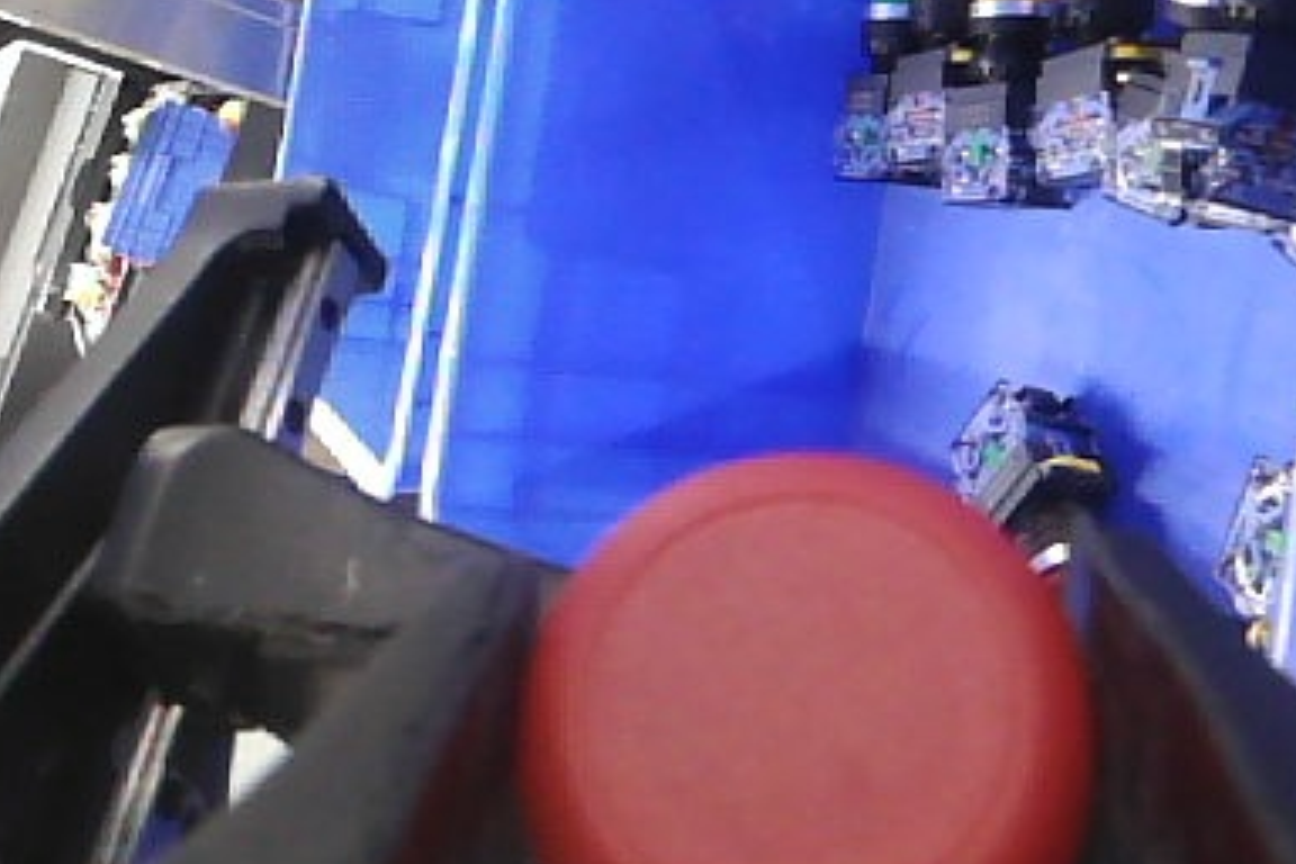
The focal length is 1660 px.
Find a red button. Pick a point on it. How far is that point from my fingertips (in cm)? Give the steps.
Where the fingertips would meet: pixel (811, 670), depth ≈ 11.7 cm
Red button: pixel (815, 734), depth ≈ 10.2 cm
Forward = object depth - fingertip depth = 10.2 - 11.7 = -1.5 cm
Right of the fingertips ≈ 0.0 cm
Down from the fingertips ≈ 0.0 cm
Distance = √(forward² + right² + down²) = √((-1.5)² + 0.0² + 0.0²) = 1.5 cm
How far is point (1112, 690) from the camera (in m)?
0.101
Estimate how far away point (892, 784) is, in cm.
10.1
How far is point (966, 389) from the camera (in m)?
0.562
